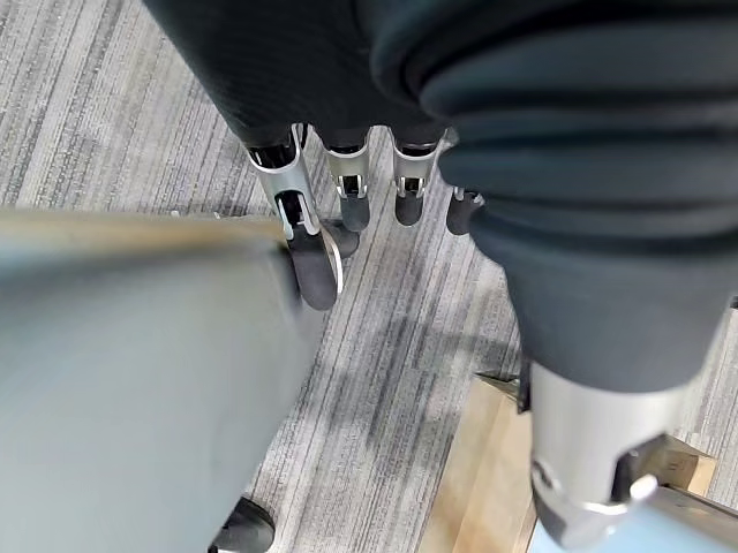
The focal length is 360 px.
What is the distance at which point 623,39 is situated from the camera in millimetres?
38

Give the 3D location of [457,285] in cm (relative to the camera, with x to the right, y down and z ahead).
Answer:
(12.8, -1.9, 57.7)

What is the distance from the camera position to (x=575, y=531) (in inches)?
2.93

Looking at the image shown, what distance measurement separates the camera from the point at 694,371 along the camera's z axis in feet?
0.182

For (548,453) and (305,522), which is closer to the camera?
(548,453)

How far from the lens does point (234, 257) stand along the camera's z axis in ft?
0.408

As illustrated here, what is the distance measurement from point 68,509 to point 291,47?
9.8 cm

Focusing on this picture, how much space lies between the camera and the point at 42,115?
0.482m

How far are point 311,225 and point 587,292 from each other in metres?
0.111

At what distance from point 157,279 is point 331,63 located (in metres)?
0.066

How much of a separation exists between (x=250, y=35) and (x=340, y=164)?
8.1 centimetres

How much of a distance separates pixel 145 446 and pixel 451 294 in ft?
1.704

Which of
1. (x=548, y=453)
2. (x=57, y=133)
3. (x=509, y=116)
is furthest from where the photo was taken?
(x=57, y=133)

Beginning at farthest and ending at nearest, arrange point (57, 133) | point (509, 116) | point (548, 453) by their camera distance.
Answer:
point (57, 133) > point (548, 453) > point (509, 116)

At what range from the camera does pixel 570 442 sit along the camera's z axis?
65 mm

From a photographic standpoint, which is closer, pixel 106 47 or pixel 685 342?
pixel 685 342

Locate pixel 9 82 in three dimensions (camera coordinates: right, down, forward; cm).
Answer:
(-49.1, -28.8, 47.2)

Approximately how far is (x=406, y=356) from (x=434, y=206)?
239mm

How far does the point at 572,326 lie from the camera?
0.182 ft

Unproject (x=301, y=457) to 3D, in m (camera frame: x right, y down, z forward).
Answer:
(-0.113, 0.242, 0.543)

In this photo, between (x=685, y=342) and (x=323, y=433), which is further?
(x=323, y=433)

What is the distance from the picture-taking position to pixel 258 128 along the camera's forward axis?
0.091 meters

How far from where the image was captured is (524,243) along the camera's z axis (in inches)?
2.16
